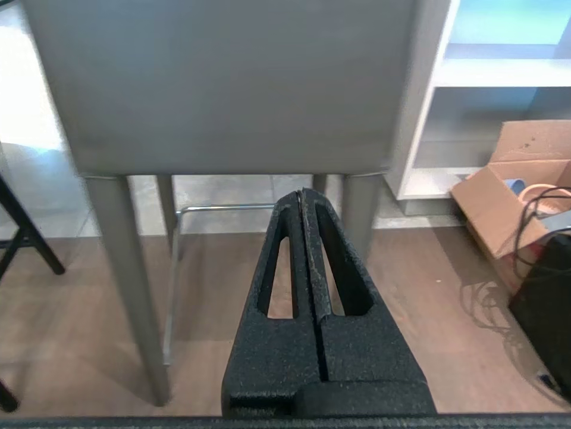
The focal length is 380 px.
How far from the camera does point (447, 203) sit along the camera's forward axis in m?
1.27

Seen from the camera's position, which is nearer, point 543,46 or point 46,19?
point 46,19

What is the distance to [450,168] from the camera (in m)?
1.32

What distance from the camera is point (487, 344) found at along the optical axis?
91.4 centimetres

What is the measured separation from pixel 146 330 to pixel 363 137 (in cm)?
46.1

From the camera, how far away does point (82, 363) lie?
0.83m

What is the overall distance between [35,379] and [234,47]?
2.705 ft

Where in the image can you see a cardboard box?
(530,185)

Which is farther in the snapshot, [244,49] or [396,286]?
[396,286]

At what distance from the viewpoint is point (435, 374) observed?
0.85 m

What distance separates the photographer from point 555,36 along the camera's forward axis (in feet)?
4.09

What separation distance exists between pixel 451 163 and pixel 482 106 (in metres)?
0.24

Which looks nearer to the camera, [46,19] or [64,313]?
[46,19]

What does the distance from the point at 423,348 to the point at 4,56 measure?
9.718 feet

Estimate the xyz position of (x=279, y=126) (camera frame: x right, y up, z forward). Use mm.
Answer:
(-7, 97, 423)

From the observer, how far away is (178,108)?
0.40m

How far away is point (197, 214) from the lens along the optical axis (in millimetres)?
1245

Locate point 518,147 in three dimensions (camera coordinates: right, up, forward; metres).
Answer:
(0.655, 0.188, 1.099)
